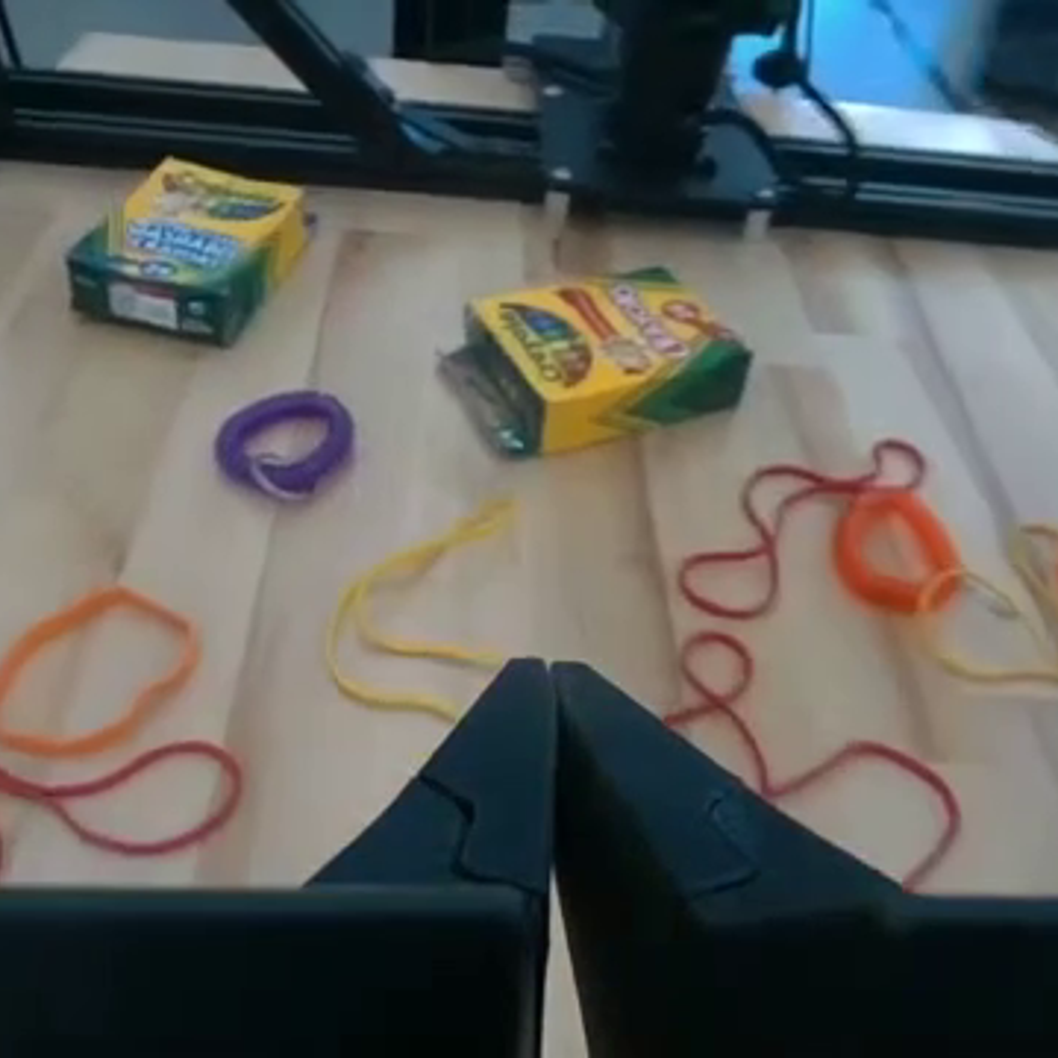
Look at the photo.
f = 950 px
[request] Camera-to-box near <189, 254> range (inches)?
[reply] approx. 16.2 inches
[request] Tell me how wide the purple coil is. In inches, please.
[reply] approx. 2.0 inches
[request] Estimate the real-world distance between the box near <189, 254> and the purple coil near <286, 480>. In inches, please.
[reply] approx. 5.2 inches
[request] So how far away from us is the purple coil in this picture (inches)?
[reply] approx. 13.6 inches
